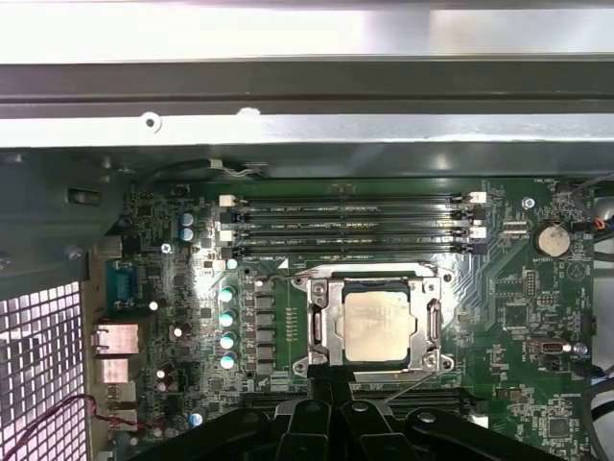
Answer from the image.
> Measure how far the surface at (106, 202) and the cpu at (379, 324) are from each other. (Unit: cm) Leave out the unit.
16.8
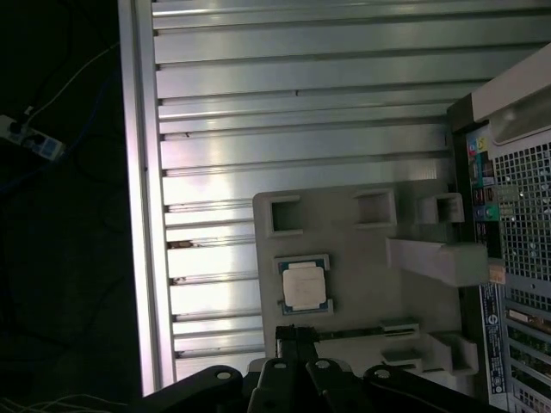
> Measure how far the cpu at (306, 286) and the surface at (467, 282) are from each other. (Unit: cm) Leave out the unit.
15.8
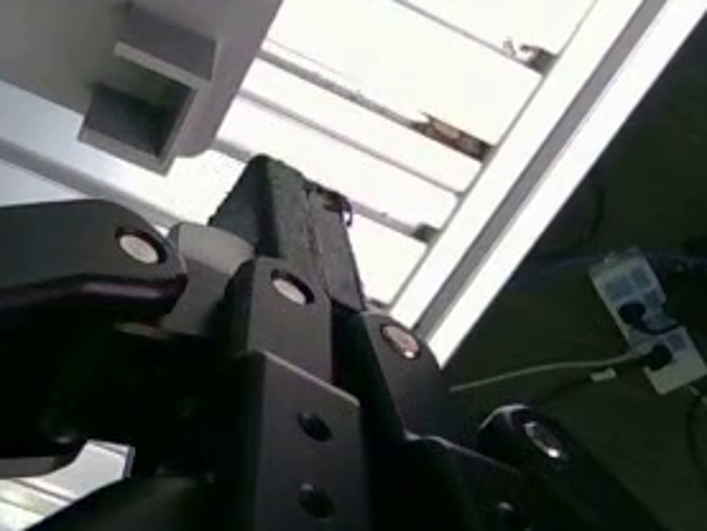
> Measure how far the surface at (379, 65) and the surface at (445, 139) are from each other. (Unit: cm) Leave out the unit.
4.1
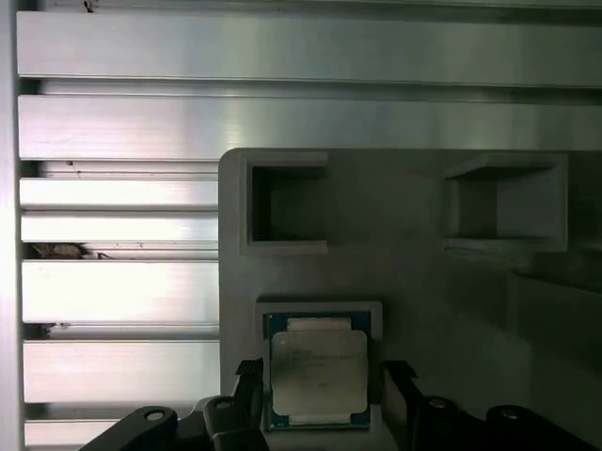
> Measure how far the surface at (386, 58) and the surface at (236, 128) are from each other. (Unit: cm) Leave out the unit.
8.1
